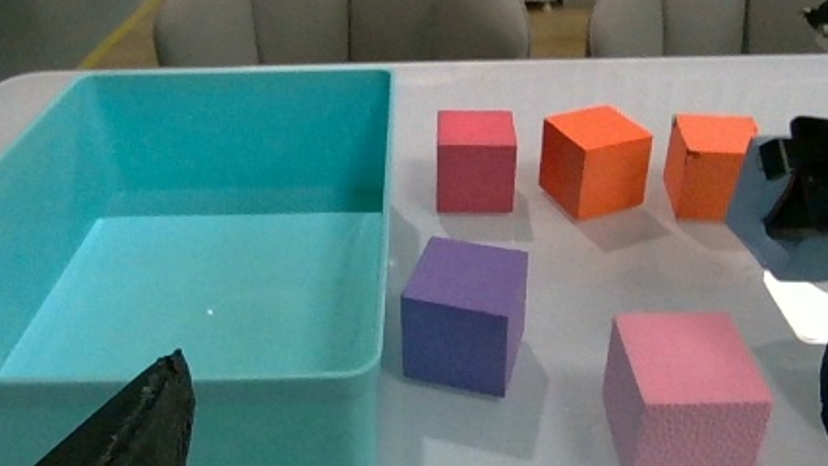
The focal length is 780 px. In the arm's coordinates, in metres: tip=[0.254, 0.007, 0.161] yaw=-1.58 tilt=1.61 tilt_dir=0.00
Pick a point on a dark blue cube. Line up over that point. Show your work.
Dark blue cube: at (817, 260)
Where the gripper would land: below the image
Error right in the image ≈ 0.201 m
Error up in the image ≈ 0.247 m
Image right, in the arm's axes = (cos(yaw), sin(yaw)) = (cos(-1.58), sin(-1.58)) = (-0.009, -1.000)
Image up, in the arm's axes = (-sin(yaw), cos(yaw)) = (1.000, -0.009)
Move = error right × image right + error up × image up = 0.201 × (-0.009, -1.000) + 0.247 × (1.000, -0.009) = (0.245, -0.203) m
Goal = tip + move = (0.254, 0.007) + (0.245, -0.203) = (0.499, -0.196) m
Distance to move = √(0.245² + (-0.203)²) = 0.318 m
Lined up to begin with (within 0.02 m)? 0.318 ≥ 0.02, so no
